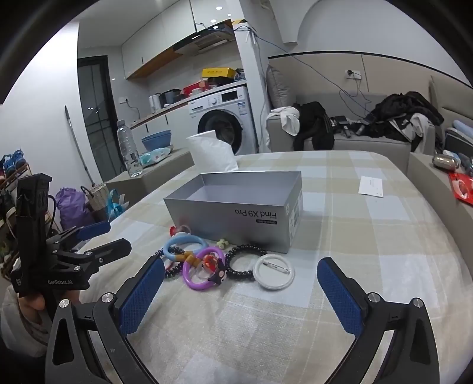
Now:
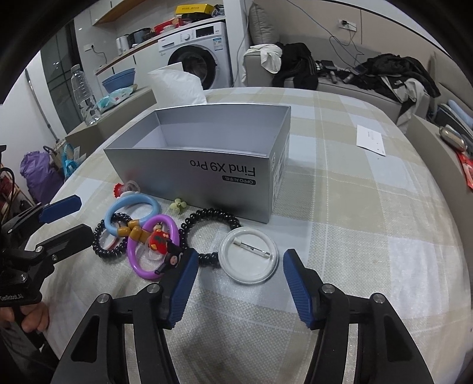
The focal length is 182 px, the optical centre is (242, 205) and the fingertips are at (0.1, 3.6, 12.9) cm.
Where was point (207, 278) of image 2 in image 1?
[244, 287]
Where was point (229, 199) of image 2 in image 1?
[260, 236]
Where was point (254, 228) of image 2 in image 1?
[277, 254]
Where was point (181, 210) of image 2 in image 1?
[224, 246]
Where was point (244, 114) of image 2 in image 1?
[268, 178]
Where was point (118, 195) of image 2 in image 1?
[173, 234]
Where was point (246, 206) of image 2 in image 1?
[271, 241]
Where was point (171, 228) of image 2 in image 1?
[219, 254]
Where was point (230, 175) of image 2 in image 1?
[261, 219]
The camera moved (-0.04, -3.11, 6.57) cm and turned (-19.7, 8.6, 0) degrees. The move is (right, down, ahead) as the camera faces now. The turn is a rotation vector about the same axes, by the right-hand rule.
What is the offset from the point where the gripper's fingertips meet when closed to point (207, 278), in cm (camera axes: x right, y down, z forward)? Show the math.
Match in image 1: (244, 287)
Lens distortion: small
With the camera's turn undone = (244, 287) rotated by (19.7, -8.6, 0) degrees = (217, 220)
Shift in y = 220 - 278 = -58 px
Pixels from centre = 220 - 205 = 15 px
Depth = (focal length × move down - pixels from centre × move ahead) / shift = (182 × (-3.11) - 15 × 6.57) / (-58) = (-566.02 - 98.55) / (-58) = -664.57 / (-58) = 11.5 cm
Right of the camera ≈ -2.3 cm
Down from the camera ≈ 4.9 cm
From the fingertips = (right, down, depth) - fingertips = (-2.3, 4.9, 11.5) - (0.1, 3.6, 12.9) = (-2.4, 1.3, -1.4) cm
Between the fingers? maybe
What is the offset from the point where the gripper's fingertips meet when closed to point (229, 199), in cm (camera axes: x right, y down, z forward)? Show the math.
Match in image 1: (260, 236)
Lens distortion: small
With the camera's turn undone = (260, 236) rotated by (19.7, -8.6, 0) degrees = (232, 173)
Shift in y = 173 - 199 = -26 px
Pixels from centre = 173 - 205 = -32 px
Depth = (focal length × move down - pixels from centre × move ahead) / shift = (182 × (-3.11) - (-32) × 6.57) / (-26) = (-566.02 - (-210.24)) / (-26) = -355.78 / (-26) = 13.7 cm
Right of the camera = (x - centre x) × depth / focal length = (229 - 242) × 13.7 / 182 = -1.0 cm
Down from the camera = (y - centre y) × depth / focal length = (199 - 205) × 13.7 / 182 = -0.5 cm
From the fingertips = (right, down, depth) - fingertips = (-1.0, -0.5, 13.7) - (0.1, 3.6, 12.9) = (-1.1, -4.1, 0.8) cm
Between the fingers? no
